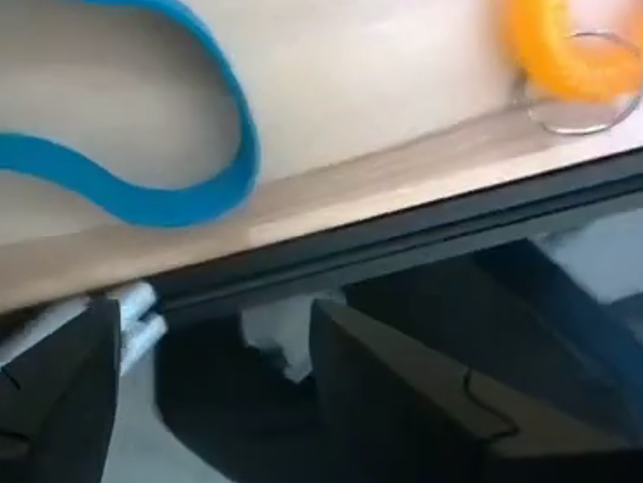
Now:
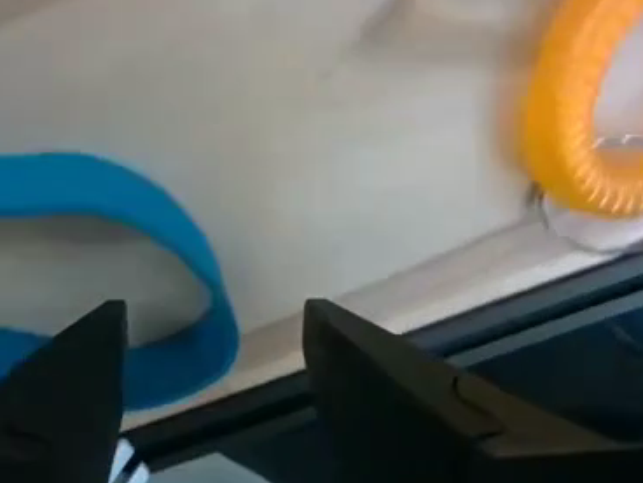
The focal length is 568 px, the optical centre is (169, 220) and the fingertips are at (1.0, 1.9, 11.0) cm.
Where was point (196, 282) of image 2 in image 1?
[231, 124]
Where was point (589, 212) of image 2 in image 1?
[565, 96]
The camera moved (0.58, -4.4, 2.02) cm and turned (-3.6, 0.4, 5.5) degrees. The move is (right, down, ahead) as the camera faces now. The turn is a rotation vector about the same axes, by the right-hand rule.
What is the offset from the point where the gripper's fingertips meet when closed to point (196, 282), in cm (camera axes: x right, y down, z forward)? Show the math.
Match in image 1: (231, 124)
Lens distortion: small
With the camera's turn undone = (231, 124) rotated by (3.6, -0.4, -5.5) degrees = (216, 82)
Disparity in y = 82 − 282 = -200 px
Pixels from centre = 82 − 220 = -138 px
Depth = (focal length × move down − pixels from centre × move ahead) ÷ disparity = (568 × (-4.4) − (-138) × 2.02) ÷ (-200) = (-2499.2 − (-278.76)) ÷ (-200) = -2220.44 ÷ (-200) = 11.1 cm
Right of the camera = (x − centre x) × depth ÷ focal length = (196 − 169) × 11.1 ÷ 568 = 0.5 cm
Down from the camera = (y − centre y) × depth ÷ focal length = (282 − 220) × 11.1 ÷ 568 = 1.2 cm
Offset = (right, down, depth) − fingertips = (0.5, 1.2, 11.1) − (1.0, 1.9, 11.0) = (-0.5, -0.7, 0.1) cm
If I closed now, would that point be between the fingertips? yes
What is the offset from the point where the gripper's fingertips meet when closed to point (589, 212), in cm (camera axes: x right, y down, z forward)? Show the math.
Match in image 1: (565, 96)
Lens distortion: small
With the camera's turn undone = (565, 96) rotated by (3.6, -0.4, -5.5) degrees = (551, 21)
Disparity in y = 21 − 212 = -191 px
Pixels from centre = 21 − 220 = -199 px
Depth = (focal length × move down − pixels from centre × move ahead) ÷ disparity = (568 × (-4.4) − (-199) × 2.02) ÷ (-191) = (-2499.2 − (-401.98)) ÷ (-191) = -2097.22 ÷ (-191) = 11.0 cm
Right of the camera ≈ 8.3 cm
Down from the camera ≈ -0.2 cm
Offset = (right, down, depth) − fingertips = (8.3, -0.2, 11.0) − (1.0, 1.9, 11.0) = (7.3, -2.1, 0.0) cm
If I closed now, would that point be between the fingertips? no
